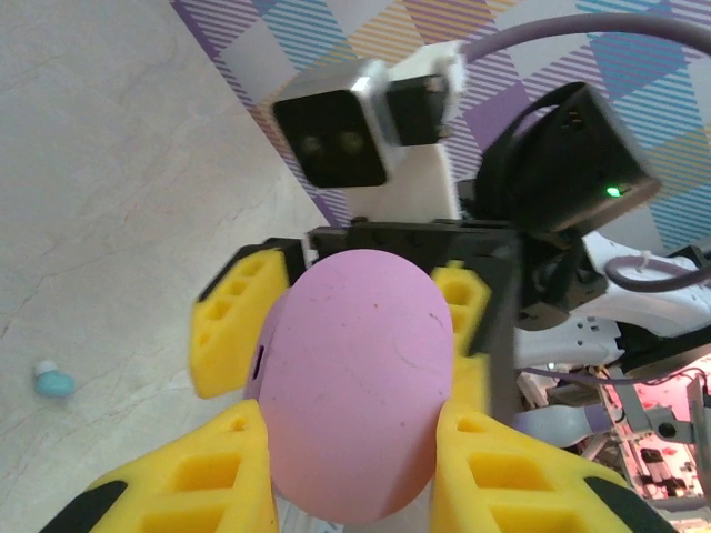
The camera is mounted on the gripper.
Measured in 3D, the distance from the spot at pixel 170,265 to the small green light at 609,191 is 35.9 centimeters.
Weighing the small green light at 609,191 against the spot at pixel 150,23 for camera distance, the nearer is the small green light at 609,191.
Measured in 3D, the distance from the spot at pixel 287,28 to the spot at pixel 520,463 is 66.7 centimeters.
